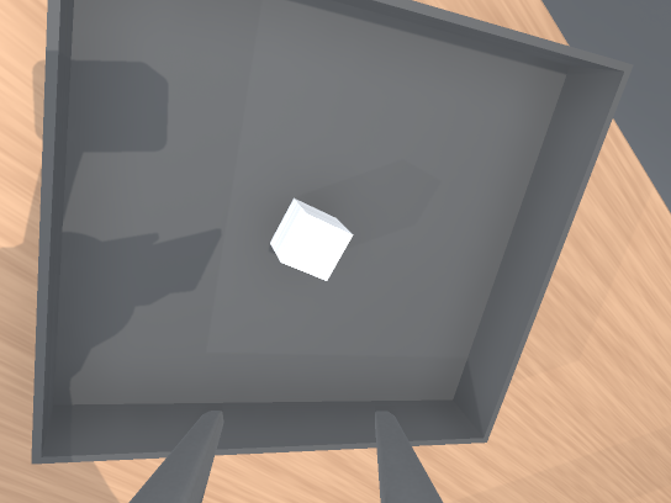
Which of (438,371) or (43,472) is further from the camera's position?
(438,371)

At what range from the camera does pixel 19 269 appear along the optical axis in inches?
11.39

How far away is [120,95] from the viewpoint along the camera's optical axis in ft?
0.886

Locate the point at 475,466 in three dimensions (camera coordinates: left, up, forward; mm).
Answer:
(-125, -192, 476)

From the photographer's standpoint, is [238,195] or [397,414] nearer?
[238,195]

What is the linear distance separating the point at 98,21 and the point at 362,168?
0.161 meters

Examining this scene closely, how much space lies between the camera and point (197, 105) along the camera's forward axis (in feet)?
0.931

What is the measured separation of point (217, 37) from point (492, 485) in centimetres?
44.5

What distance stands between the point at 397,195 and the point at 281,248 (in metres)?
0.087

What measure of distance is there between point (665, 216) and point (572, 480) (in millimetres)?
276

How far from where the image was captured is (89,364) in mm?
320

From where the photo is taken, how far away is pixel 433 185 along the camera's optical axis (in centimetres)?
34.9

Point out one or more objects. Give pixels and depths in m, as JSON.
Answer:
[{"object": "block", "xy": [310, 239], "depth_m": 0.300}, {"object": "tray", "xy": [217, 167], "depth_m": 0.300}]

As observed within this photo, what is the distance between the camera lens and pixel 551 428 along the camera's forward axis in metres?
0.489

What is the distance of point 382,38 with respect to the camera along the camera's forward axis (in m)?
0.302

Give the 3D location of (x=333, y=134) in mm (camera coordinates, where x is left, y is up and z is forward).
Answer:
(1, 69, 314)

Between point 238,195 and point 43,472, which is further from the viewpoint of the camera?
point 43,472

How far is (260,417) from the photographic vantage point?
356mm
